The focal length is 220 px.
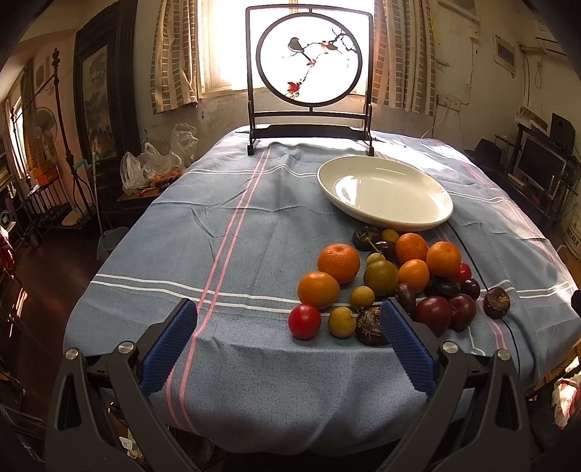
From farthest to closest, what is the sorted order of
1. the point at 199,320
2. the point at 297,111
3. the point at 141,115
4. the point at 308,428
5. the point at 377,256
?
the point at 141,115 > the point at 297,111 > the point at 377,256 > the point at 199,320 > the point at 308,428

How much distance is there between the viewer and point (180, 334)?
0.088 m

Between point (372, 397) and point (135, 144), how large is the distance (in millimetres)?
1739

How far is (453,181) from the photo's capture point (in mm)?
475

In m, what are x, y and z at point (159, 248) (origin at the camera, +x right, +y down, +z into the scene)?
(-0.182, 0.015, 0.279)

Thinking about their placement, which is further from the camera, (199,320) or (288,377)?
(199,320)

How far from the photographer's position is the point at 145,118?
1.165 m

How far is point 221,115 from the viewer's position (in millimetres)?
1210

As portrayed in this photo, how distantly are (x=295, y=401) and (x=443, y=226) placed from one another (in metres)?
0.346

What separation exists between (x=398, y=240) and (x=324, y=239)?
0.098 metres

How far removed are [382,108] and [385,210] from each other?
1137 mm

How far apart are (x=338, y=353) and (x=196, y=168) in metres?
0.482

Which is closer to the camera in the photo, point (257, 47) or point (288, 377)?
point (288, 377)

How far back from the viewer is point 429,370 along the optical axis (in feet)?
0.187

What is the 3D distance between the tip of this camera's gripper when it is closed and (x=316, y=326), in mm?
70

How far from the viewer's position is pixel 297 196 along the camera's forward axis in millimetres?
370

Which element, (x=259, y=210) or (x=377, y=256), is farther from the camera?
(x=259, y=210)

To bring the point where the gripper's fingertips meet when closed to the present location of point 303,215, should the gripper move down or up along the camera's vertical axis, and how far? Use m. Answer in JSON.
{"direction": "up", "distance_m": 0.070}

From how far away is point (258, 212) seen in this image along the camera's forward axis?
350 mm

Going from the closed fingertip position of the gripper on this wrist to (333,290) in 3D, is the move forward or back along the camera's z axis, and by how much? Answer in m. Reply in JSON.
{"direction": "forward", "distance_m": 0.075}

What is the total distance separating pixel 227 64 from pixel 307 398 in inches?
61.35

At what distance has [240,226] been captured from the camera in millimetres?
323

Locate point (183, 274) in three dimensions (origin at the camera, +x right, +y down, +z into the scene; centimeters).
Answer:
(-12.7, 4.4, 24.9)

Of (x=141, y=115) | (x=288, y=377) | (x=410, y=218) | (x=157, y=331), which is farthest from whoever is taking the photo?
(x=141, y=115)

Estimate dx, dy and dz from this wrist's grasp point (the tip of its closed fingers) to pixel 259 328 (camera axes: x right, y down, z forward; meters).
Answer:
(-0.027, 0.050, 0.068)

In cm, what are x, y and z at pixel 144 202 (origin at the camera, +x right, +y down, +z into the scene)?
(-78.3, -19.5, 102.9)

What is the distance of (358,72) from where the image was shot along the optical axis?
49.5 cm
